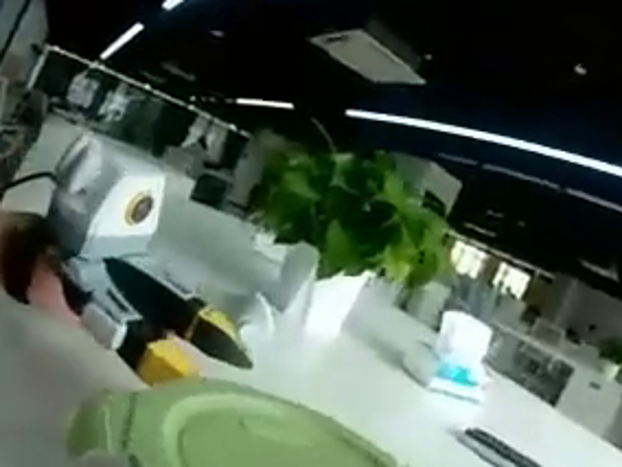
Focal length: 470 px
Prompt: Can you tell whether the plant near (344, 204) is broader than 24 centimetres?
Response: nope

Prompt: What's the real length of the plant near (344, 204), longest dimension? Use centimeters.
Response: about 31 centimetres

Prompt: Compare the depth of the plant near (344, 204) and the lid near (217, 452); which is closer to the camera?
Response: the lid

Prompt: So how far is the plant near (344, 204) from the lid near (217, 452)? Use centimeters.
Response: about 53 centimetres

